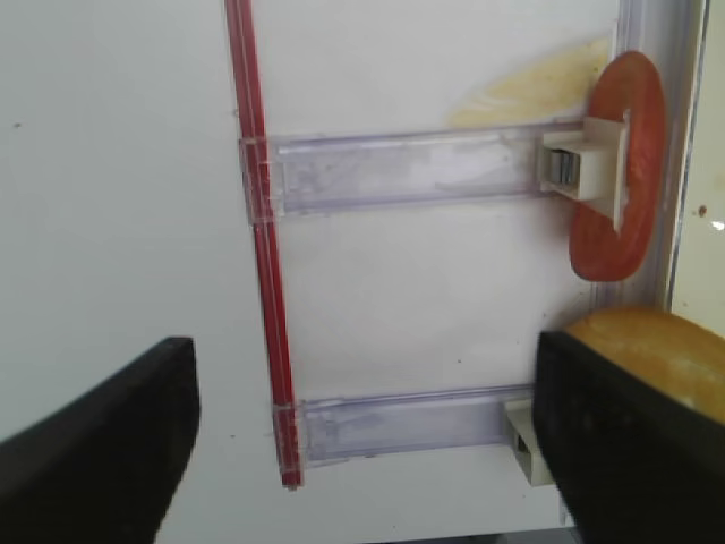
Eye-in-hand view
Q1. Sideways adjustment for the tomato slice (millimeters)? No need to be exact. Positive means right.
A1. 97

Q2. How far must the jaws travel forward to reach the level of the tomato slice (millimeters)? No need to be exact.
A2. 104

